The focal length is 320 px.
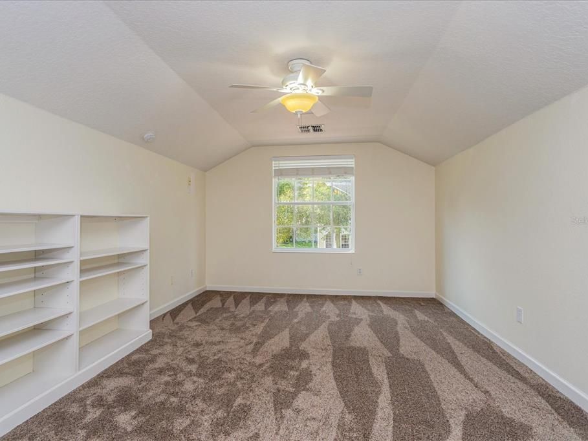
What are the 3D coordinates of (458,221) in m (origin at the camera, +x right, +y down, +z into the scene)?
(2.09, 0.01, 4.22)

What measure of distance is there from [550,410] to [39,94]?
13.1ft

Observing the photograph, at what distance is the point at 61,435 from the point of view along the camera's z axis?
1.75m

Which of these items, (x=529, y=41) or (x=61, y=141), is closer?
(x=529, y=41)

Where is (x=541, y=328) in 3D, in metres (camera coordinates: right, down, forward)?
(1.91, 0.84, 2.57)

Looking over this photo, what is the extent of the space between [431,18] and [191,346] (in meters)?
3.18

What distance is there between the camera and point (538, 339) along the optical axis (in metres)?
2.61

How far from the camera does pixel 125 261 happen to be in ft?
10.4

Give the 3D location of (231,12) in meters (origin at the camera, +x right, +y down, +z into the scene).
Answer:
(-0.37, -1.22, 1.87)

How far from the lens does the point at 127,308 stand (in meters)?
2.87

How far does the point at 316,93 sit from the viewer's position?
2.46 metres

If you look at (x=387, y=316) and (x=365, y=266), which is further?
(x=365, y=266)

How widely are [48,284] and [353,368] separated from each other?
234 cm

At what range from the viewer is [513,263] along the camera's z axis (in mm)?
2960

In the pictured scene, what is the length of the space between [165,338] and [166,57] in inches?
102

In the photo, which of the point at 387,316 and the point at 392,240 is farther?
the point at 392,240

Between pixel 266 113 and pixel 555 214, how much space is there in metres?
2.82

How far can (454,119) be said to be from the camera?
10.6 feet

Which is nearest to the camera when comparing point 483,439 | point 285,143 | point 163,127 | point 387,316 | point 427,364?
point 483,439

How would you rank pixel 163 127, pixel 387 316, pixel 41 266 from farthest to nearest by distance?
pixel 387 316 > pixel 163 127 > pixel 41 266

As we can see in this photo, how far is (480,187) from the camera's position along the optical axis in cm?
358

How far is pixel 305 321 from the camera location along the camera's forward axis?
3.88 metres

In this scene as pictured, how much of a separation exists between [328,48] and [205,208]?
3.77 meters
